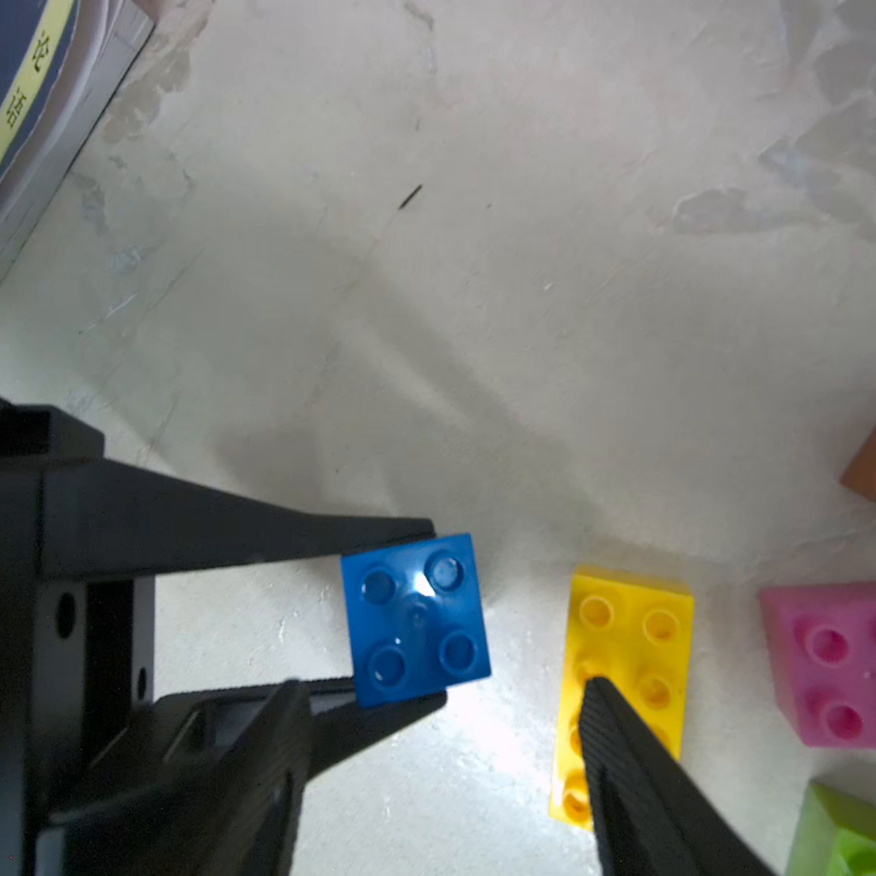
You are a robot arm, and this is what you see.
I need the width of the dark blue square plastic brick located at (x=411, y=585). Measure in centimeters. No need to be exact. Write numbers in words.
three centimetres
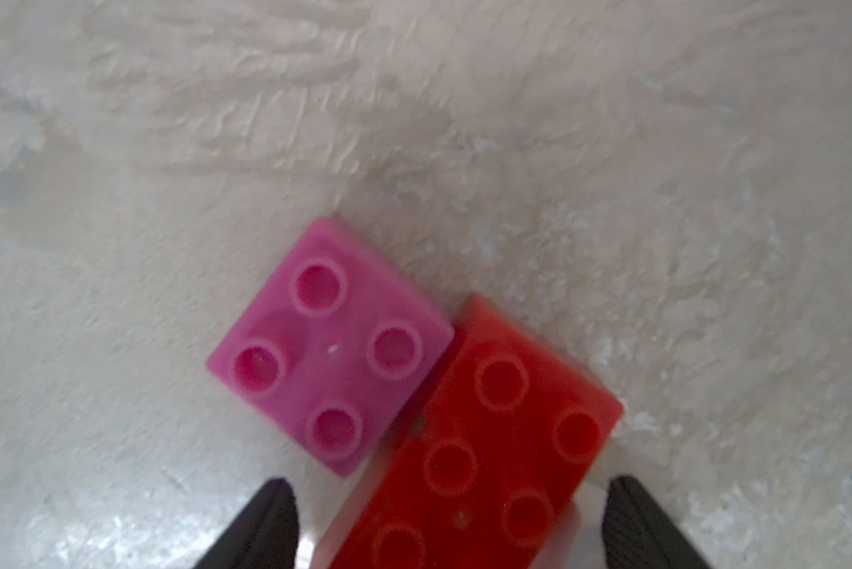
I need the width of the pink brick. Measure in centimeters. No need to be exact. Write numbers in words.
three centimetres
